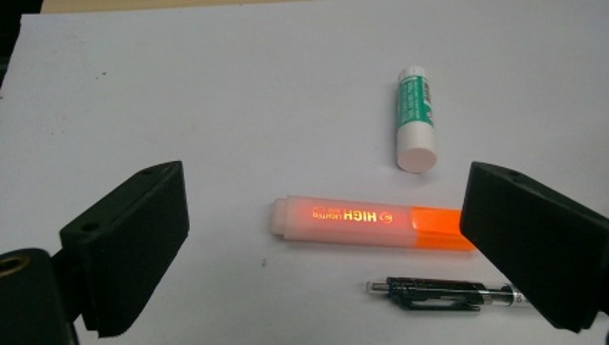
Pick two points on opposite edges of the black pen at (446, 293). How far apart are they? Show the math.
Physical size ≈ 1.4 cm
Edge pixels: (446, 309), (447, 280)
Size in the image = sqrt((447 - 446)^2 + (309 - 280)^2) = 29 px
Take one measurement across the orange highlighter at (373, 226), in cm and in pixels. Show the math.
Physical size ≈ 2.3 cm
Edge pixels: (372, 244), (375, 204)
Size in the image = sqrt((375 - 372)^2 + (244 - 204)^2) = 40 px
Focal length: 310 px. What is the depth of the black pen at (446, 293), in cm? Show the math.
Distance from the camera = focal length * physical size / size in the image = 310 * 1.4 / 29 = 15.0 cm
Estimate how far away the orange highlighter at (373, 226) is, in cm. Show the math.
Distance from the camera = focal length * physical size / size in the image = 310 * 2.3 / 40 = 17.8 cm
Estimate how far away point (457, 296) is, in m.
0.163
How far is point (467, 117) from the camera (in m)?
0.264
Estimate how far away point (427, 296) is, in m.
0.160
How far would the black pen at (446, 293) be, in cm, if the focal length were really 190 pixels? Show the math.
Distance from the camera = focal length * physical size / size in the image = 190 * 1.4 / 29 = 9.2 cm
